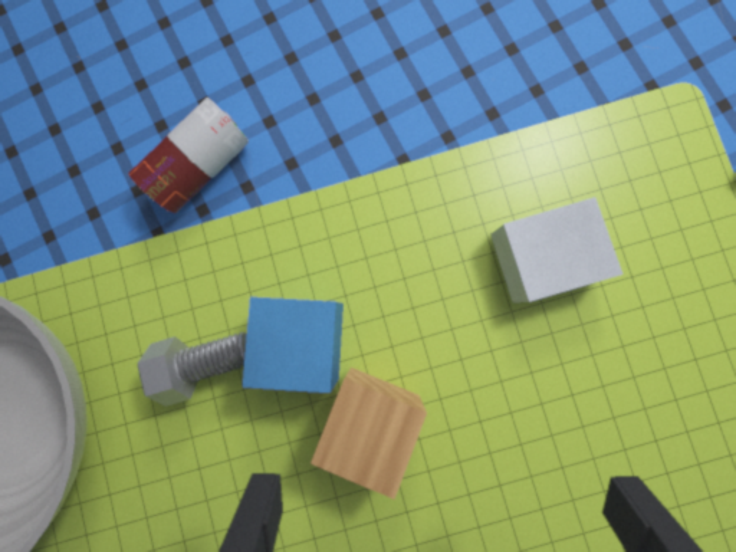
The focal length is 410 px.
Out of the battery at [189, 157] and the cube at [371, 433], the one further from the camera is the battery.
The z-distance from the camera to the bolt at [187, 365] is 17.6 cm.
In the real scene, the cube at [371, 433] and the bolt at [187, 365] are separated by 8.5 cm, point to point.
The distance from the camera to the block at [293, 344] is 16.1 cm.
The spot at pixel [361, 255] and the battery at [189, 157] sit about 8.9 cm from each other.
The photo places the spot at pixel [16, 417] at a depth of 19.2 cm.
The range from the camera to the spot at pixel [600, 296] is 19.1 cm.
